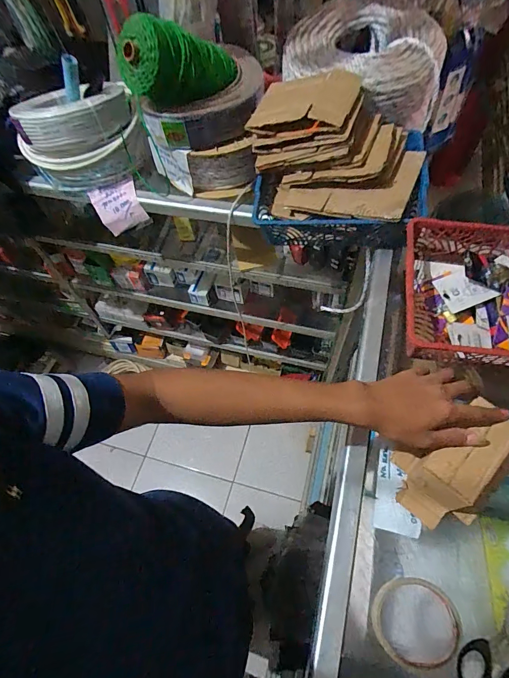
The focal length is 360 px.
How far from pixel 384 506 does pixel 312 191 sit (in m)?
0.533

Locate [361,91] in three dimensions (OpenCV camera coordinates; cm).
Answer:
(17.6, -40.4, 61.7)

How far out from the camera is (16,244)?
122.2 centimetres

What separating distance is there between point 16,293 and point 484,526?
1748mm

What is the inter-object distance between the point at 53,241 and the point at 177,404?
0.909 m

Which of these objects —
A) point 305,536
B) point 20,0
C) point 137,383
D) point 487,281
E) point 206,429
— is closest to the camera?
point 137,383

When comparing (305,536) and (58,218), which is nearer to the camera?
(305,536)

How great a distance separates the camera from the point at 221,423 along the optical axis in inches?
17.15

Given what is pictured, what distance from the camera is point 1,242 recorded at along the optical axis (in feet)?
4.039

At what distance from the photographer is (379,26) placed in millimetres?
757

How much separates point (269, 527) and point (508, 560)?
0.986 meters

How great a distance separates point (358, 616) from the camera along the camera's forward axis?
0.518 m

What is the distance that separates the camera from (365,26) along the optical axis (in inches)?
29.68

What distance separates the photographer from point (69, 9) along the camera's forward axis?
0.911 m

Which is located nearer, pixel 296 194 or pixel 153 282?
pixel 296 194

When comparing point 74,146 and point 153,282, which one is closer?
point 74,146

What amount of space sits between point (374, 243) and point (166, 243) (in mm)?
742

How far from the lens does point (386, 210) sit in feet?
1.968

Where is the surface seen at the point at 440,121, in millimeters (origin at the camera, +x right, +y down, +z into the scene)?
(645, -748, 1296)

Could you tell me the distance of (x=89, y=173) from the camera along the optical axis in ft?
2.658

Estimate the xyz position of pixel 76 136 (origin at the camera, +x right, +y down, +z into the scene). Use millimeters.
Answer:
(-353, -398, 742)

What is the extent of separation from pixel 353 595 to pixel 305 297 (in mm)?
825

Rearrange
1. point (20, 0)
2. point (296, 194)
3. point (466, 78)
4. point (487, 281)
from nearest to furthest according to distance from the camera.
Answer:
point (487, 281) → point (296, 194) → point (20, 0) → point (466, 78)
